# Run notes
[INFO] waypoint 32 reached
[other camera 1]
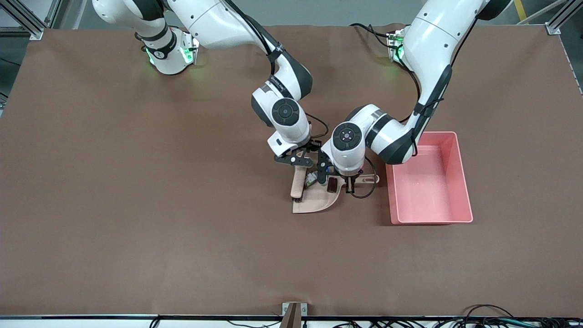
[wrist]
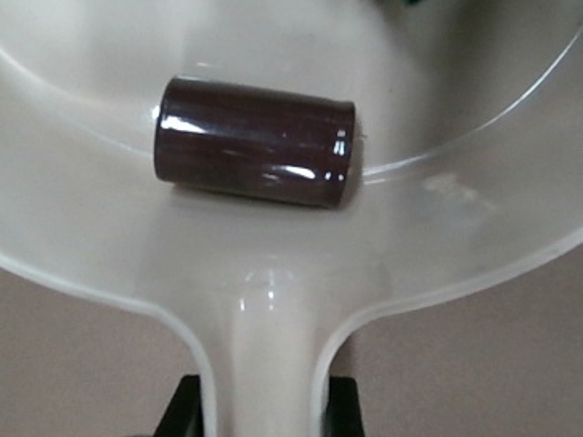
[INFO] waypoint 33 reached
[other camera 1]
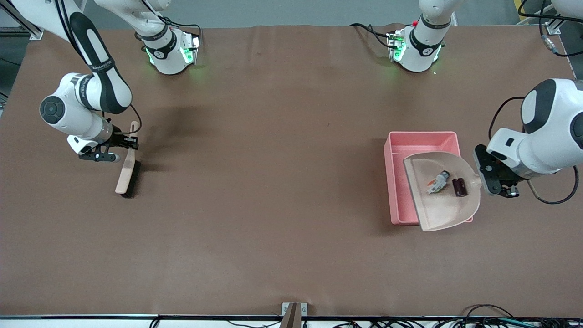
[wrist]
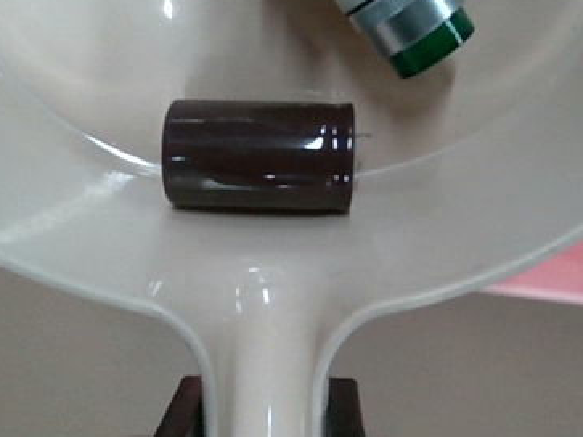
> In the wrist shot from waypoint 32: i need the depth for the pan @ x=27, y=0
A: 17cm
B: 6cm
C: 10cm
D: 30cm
A
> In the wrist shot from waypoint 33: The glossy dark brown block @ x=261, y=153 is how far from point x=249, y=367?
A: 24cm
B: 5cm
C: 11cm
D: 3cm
B
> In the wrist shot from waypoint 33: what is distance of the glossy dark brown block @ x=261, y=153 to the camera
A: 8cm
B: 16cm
B
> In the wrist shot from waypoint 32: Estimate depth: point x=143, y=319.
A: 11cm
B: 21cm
B
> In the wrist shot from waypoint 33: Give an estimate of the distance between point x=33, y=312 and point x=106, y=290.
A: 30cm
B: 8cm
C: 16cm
A
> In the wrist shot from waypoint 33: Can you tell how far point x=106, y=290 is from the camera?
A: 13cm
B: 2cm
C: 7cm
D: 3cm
A
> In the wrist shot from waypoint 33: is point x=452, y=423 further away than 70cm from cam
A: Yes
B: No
B
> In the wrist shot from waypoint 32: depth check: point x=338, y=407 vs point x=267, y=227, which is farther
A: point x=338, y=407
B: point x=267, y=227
B
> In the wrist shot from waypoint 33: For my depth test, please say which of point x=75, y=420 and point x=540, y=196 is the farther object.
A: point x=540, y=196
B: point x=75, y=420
B
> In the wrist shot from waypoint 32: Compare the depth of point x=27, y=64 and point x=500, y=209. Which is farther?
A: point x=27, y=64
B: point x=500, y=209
A
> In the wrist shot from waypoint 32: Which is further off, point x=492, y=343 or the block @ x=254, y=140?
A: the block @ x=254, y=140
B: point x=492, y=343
B
